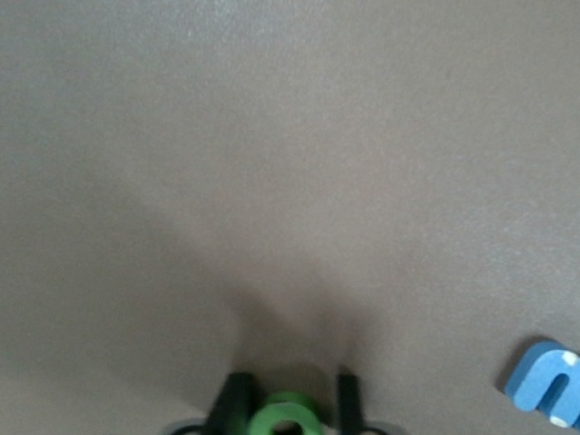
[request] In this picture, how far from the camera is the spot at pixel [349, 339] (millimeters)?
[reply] 150
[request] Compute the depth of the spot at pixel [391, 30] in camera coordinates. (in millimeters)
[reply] 138
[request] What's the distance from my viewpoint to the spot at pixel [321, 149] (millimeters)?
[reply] 143
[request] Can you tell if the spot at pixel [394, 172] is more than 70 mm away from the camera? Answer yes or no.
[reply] Yes
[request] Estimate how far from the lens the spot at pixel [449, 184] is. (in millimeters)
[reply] 142
